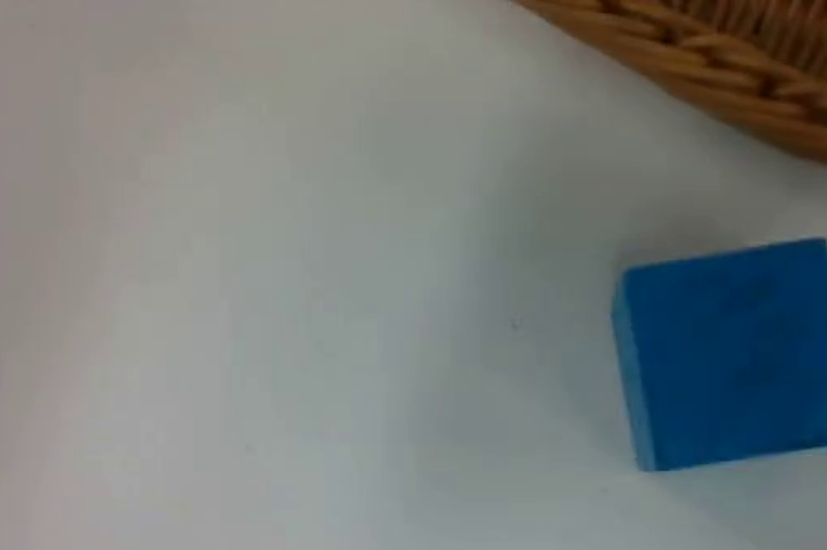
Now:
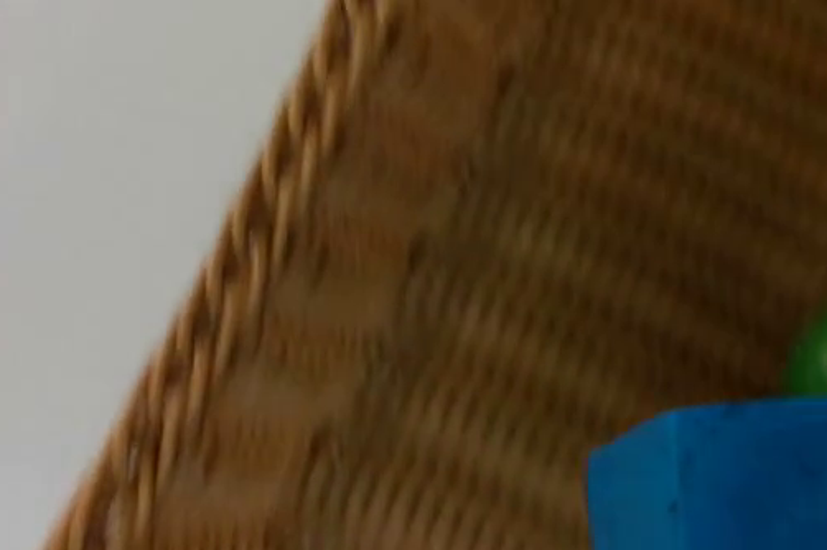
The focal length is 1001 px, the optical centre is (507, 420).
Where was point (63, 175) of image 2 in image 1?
out of view
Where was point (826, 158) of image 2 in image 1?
out of view
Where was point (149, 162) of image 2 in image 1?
out of view
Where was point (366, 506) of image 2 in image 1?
out of view
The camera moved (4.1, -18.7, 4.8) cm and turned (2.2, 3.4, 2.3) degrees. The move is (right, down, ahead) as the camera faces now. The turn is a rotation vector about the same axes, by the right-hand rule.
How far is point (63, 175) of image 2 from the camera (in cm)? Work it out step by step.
In image 1: out of view, so can't triangulate
Depth by eye ≈ 26.1 cm
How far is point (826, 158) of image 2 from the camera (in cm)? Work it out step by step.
In image 1: out of view, so can't triangulate
Depth by eye ≈ 25.5 cm
